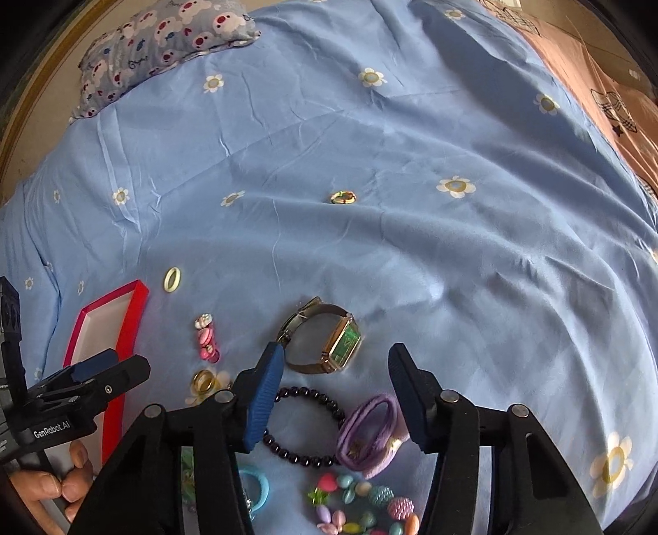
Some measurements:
The actual distance between the spot at pixel <416, 243> and the spot at pixel <202, 287> is close to twenty-four centimetres.
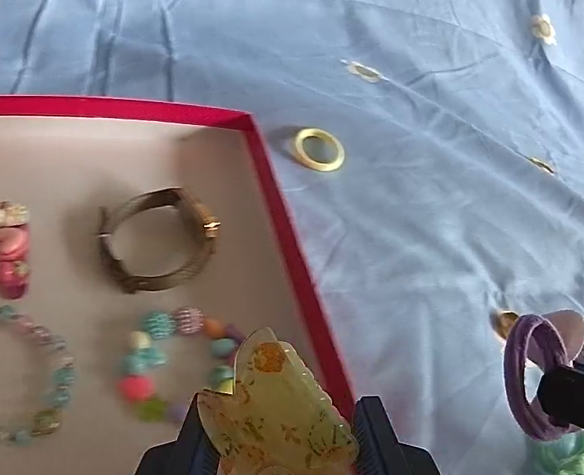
The actual distance between the spot at pixel <570, 93> and the spot at pixel <122, 315> is close to sixty-six centimetres.
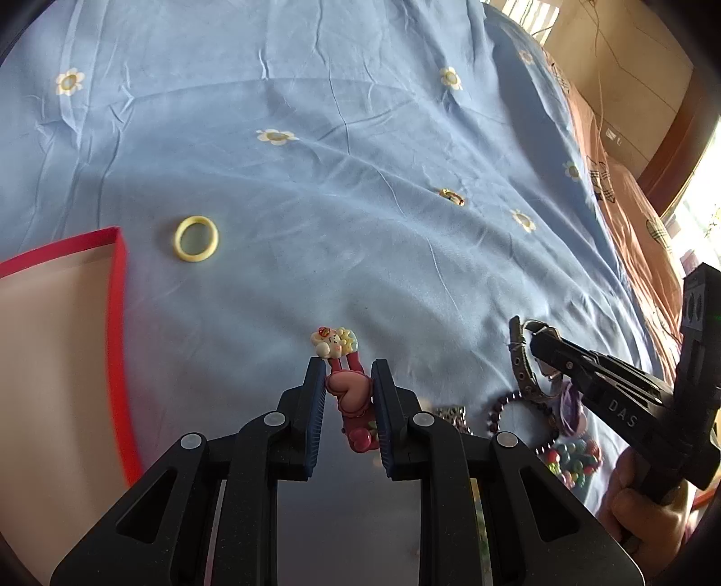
The actual distance between the spot at pixel <179, 307> and the spot at pixel <311, 516> is close to fifteen centimetres.
